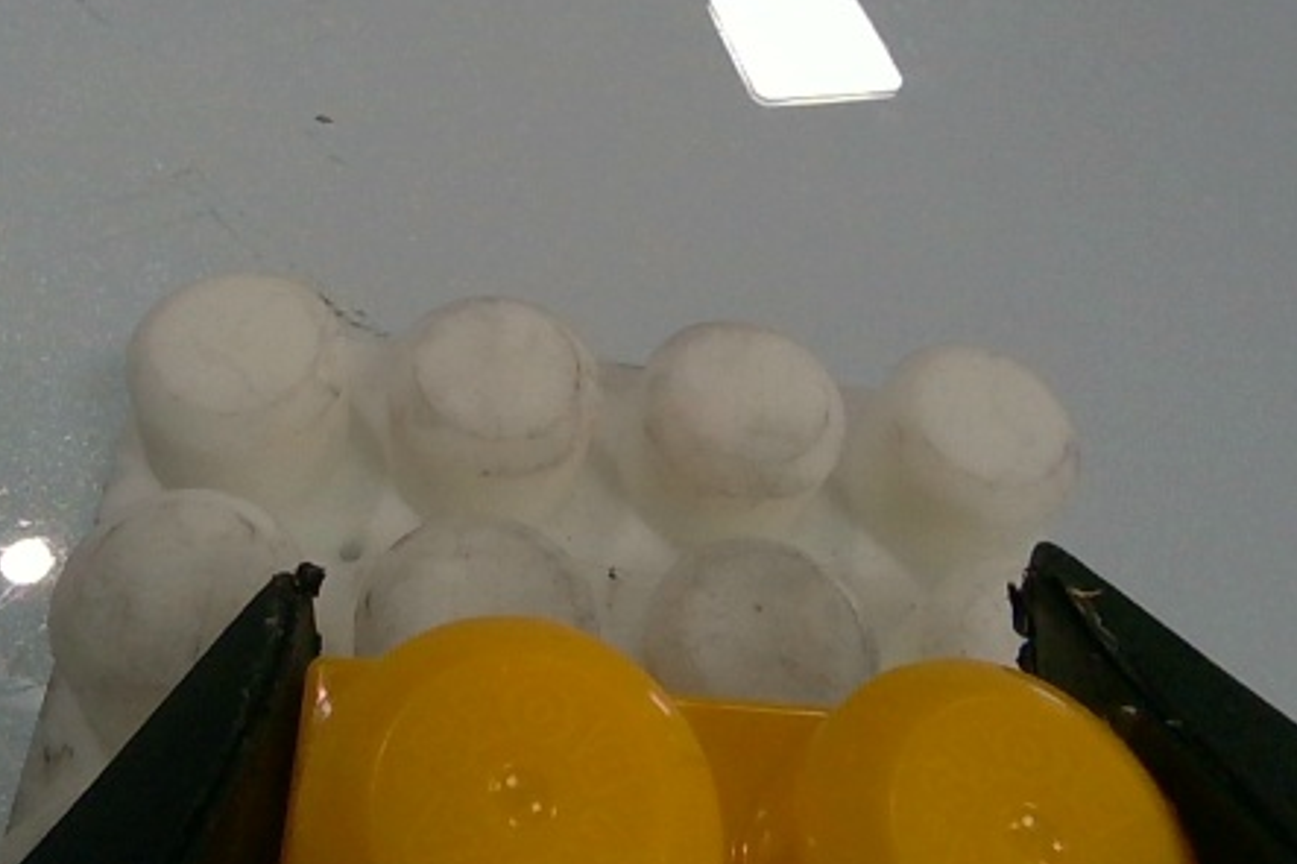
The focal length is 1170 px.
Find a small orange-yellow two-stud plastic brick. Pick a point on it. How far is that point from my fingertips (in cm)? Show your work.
Where the fingertips would meet: pixel (625, 563), depth ≈ 10.2 cm
Small orange-yellow two-stud plastic brick: pixel (519, 827), depth ≈ 6.7 cm
Forward = object depth - fingertip depth = 6.7 - 10.2 = -3.5 cm
Right of the fingertips ≈ -0.9 cm
Down from the fingertips ≈ 0.8 cm
Straight-line distance = √(forward² + right² + down²) = √((-3.5)² + (-0.9)² + 0.8²) = 3.7 cm
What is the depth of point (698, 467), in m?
0.133
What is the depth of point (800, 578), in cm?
12.5
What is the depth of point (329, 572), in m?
0.135
